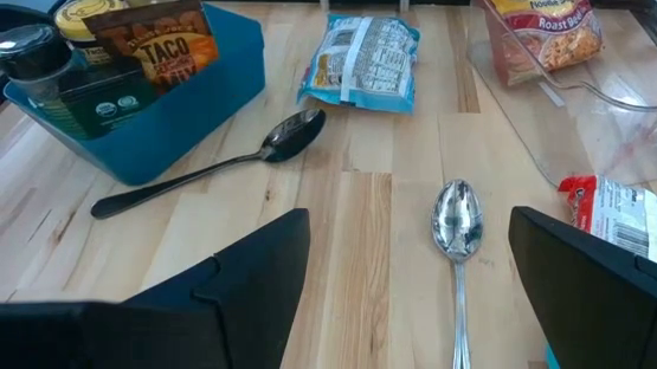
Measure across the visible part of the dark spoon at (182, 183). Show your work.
True span ≈ 19.2 cm
Edge pixels: (106, 218), (324, 121)
Span in the image = √((324 - 106)² + (218 - 121)²) = 239 px
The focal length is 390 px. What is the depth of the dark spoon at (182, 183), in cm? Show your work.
Depth = focal length × true span / span in the image = 390 × 19.2 / 239 = 31.3 cm
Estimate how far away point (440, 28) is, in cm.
48.8
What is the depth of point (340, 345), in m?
0.244
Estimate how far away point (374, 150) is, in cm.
35.2
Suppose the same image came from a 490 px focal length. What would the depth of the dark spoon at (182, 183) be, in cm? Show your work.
Depth = focal length × true span / span in the image = 490 × 19.2 / 239 = 39.4 cm
